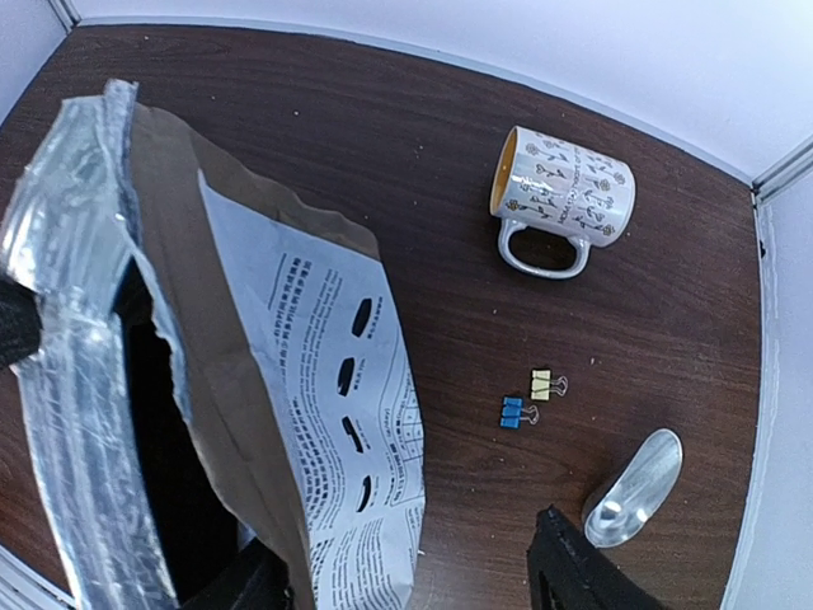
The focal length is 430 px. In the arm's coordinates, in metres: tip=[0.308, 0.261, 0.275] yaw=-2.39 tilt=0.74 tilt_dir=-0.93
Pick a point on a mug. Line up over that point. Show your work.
Mug: pixel (557, 187)
Going straight down, the gripper lands at: (389, 466)
Gap right in the image: about 0.138 m
Gap up in the image: about 0.218 m
Image right, in the arm's axes = (cos(yaw), sin(yaw)) = (cos(-2.39), sin(-2.39)) = (-0.731, -0.683)
Image up, in the arm's axes = (-sin(yaw), cos(yaw)) = (0.683, -0.731)
Move = gap right * image right + gap up * image up = 0.138 * (-0.731, -0.683) + 0.218 * (0.683, -0.731) = (0.048, -0.254) m
Goal = tip + move = (0.308, 0.261) + (0.048, -0.254) = (0.356, 0.007) m
Distance to move = sqrt(0.048^2 + (-0.254)^2) = 0.258 m
Lined up before moving (within 0.02 m)? 0.258 >= 0.02, so no
